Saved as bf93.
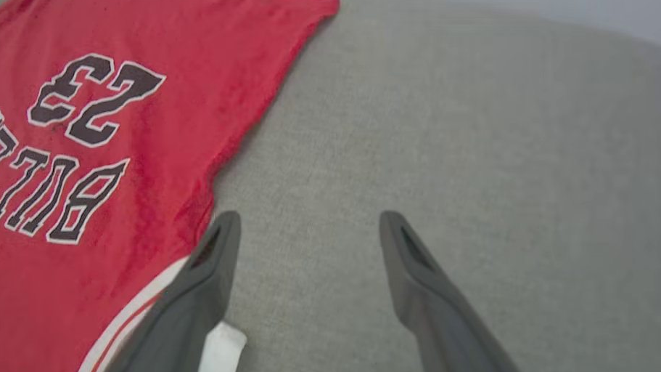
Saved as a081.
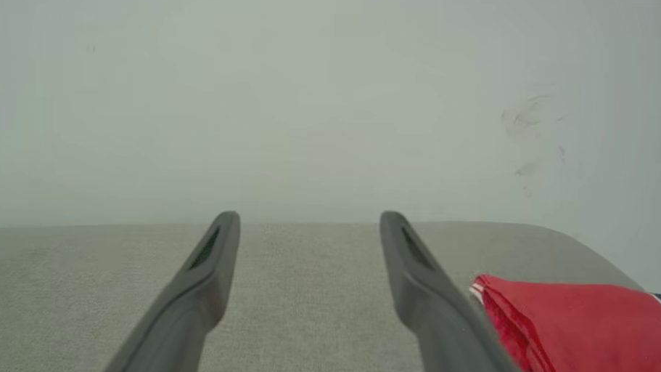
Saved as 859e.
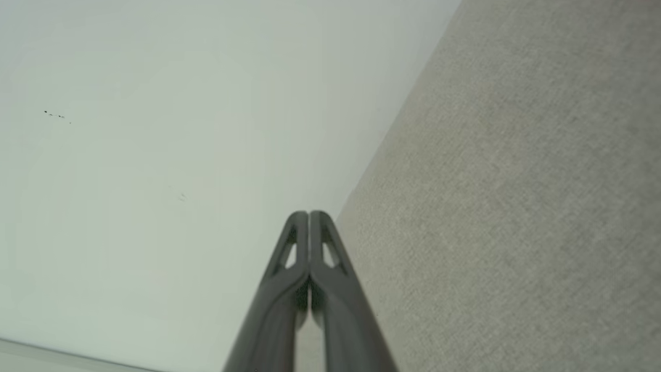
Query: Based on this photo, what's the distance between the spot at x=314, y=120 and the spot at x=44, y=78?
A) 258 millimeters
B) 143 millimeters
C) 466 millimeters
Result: C) 466 millimeters
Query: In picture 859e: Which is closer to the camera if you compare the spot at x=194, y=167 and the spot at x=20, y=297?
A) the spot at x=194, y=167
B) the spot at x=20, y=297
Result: A) the spot at x=194, y=167
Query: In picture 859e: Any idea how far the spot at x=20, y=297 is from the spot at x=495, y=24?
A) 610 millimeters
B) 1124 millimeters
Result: B) 1124 millimeters
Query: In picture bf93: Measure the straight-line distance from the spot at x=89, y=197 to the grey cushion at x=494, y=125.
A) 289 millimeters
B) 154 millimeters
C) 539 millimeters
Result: A) 289 millimeters
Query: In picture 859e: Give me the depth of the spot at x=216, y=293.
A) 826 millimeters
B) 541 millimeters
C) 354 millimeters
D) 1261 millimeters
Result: A) 826 millimeters
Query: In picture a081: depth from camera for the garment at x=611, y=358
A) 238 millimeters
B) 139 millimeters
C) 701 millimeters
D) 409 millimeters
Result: A) 238 millimeters
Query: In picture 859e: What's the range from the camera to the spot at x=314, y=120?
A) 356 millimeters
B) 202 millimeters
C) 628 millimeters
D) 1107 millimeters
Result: C) 628 millimeters
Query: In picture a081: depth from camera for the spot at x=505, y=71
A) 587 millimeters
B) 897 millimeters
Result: A) 587 millimeters
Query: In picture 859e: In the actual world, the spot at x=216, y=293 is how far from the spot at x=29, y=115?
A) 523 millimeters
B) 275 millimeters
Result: A) 523 millimeters
